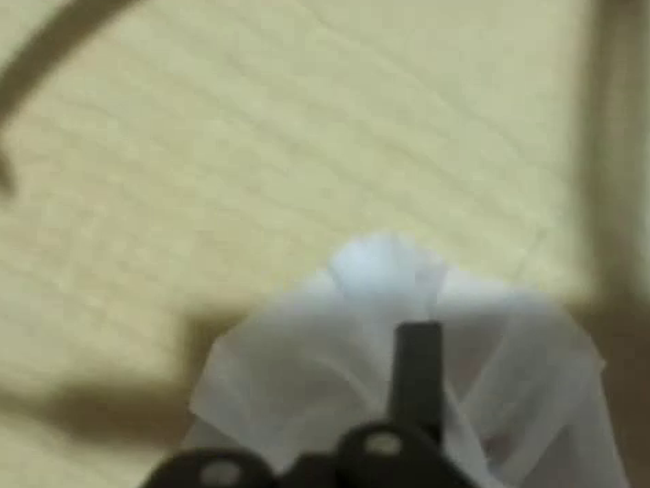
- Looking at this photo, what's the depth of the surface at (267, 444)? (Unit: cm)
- About 20 cm from the camera.
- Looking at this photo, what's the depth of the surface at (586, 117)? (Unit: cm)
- About 19 cm from the camera.
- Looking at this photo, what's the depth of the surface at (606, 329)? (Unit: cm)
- About 19 cm from the camera.
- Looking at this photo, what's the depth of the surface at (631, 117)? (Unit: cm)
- About 19 cm from the camera.
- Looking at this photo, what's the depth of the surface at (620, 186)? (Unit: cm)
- About 19 cm from the camera.
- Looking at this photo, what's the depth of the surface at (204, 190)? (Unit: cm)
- About 22 cm from the camera.
